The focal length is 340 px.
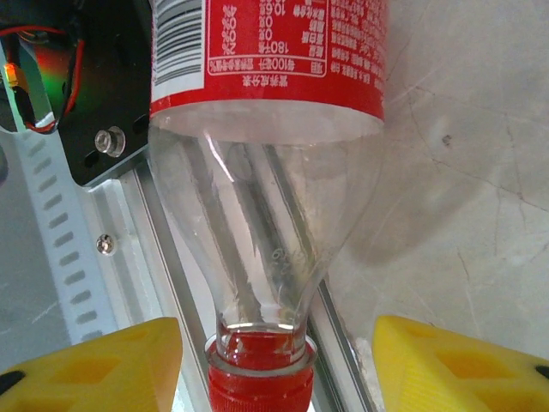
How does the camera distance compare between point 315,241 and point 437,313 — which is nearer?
point 315,241

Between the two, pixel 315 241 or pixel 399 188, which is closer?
pixel 315 241

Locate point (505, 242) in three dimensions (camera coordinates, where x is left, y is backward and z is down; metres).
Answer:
(-0.069, -0.098, 0.010)

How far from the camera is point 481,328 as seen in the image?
0.332 ft

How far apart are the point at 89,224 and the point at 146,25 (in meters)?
0.101

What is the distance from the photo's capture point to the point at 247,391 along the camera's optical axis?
0.081 m

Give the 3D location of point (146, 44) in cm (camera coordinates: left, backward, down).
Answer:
(5.3, -14.2, -6.9)

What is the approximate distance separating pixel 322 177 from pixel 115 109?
11.9cm

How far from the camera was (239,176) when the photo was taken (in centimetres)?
7.1

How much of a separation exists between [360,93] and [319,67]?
0.012m

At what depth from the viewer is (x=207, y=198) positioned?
0.074m

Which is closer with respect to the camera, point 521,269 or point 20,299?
point 521,269

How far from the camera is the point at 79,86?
0.162 metres

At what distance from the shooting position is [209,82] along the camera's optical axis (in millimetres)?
65

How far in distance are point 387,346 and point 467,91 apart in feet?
0.254

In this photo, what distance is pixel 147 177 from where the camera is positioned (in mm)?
157

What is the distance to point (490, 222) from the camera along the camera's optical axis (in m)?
0.099

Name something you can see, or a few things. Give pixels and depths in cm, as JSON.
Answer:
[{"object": "aluminium rail", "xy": [163, 249], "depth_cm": 15.4}]
